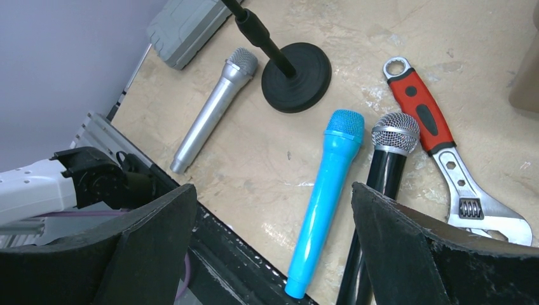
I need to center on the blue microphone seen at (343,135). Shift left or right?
right
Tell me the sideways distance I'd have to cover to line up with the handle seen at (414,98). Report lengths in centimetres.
right 16.7 cm
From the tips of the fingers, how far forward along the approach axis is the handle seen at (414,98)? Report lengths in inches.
7.4 in
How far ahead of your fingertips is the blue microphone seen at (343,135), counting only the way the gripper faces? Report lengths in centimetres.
15.5 cm
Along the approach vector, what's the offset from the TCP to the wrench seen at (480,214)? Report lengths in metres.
0.062 m
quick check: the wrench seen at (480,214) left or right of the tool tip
right
